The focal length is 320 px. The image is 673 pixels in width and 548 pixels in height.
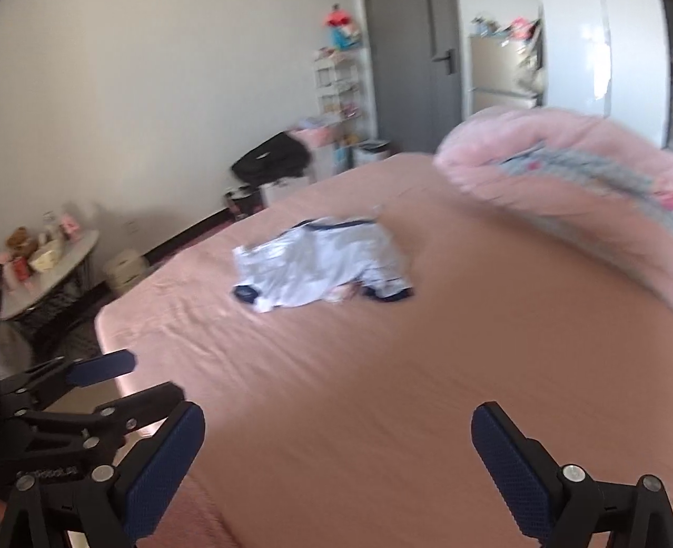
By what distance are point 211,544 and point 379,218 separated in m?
0.819

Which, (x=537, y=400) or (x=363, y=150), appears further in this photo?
(x=363, y=150)

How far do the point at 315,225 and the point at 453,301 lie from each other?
361mm

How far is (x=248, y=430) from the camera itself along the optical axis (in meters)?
0.397

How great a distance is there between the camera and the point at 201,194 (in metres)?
1.933

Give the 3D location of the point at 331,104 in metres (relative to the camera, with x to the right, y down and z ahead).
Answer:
(-0.043, -1.342, 2.313)

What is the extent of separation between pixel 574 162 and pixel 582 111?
1246 mm

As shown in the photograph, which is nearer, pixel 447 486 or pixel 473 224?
pixel 447 486

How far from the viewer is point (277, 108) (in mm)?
2090

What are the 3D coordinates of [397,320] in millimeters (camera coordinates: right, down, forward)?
(105, 80, 547)

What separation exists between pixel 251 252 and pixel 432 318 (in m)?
0.437

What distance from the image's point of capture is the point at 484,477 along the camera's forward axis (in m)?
0.302

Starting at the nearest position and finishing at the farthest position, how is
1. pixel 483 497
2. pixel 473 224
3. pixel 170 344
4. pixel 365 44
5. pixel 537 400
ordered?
pixel 483 497 < pixel 537 400 < pixel 170 344 < pixel 473 224 < pixel 365 44

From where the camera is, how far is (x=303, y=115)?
2.264m

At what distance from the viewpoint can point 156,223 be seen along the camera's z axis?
177.2 cm

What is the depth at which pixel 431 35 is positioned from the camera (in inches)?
77.39

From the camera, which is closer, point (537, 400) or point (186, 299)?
point (537, 400)

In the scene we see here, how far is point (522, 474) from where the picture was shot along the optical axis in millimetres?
67

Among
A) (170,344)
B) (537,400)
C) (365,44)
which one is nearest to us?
(537,400)

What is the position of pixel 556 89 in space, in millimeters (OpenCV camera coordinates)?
(1225, -1092, 1306)

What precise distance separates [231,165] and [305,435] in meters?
1.994

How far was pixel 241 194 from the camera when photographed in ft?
6.346

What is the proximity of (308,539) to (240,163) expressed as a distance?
2071 millimetres
